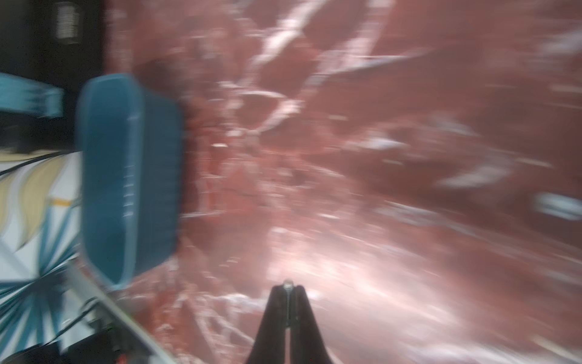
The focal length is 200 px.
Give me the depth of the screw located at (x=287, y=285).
3.6 inches
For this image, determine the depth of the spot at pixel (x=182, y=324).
11.5 inches
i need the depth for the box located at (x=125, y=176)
13.7 inches
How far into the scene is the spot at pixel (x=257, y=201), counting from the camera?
8.9 inches
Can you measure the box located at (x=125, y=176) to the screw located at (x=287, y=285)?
14.8 inches
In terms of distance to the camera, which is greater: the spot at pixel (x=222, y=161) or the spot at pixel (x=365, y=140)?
the spot at pixel (x=222, y=161)
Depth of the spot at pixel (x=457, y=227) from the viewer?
5.5 inches
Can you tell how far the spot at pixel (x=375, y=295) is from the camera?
6.6 inches
